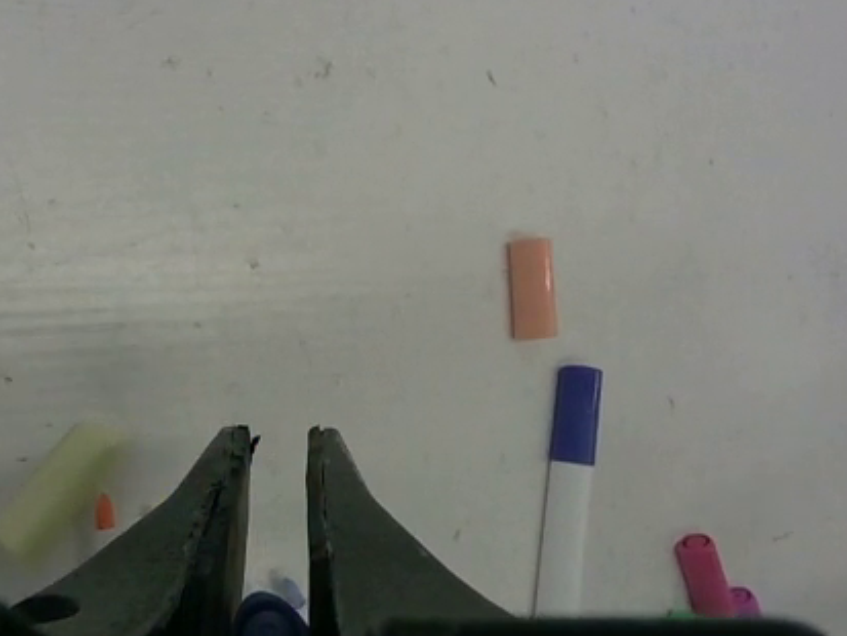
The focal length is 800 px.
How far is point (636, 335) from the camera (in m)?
0.273
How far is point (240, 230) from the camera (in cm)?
20.2
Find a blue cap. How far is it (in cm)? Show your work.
Pixel: (577, 382)
Opposite edges: (571, 461), (580, 365)
Size in pixels = sqrt((580 - 571)^2 + (461 - 365)^2) = 96 px
True size: about 3.0 cm
Distance from the camera = focal length * true size / size in pixels = 800 * 3.0 / 96 = 25.0 cm
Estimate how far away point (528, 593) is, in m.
0.242
